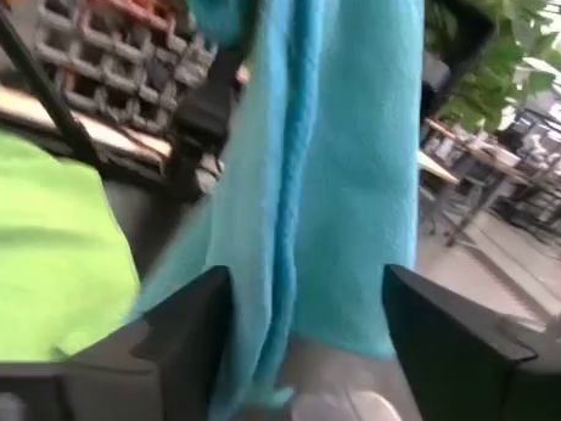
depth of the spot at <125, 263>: 0.4 meters.
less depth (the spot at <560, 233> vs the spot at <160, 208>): The spot at <160, 208>.
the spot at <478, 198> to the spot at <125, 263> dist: 4.0 meters.
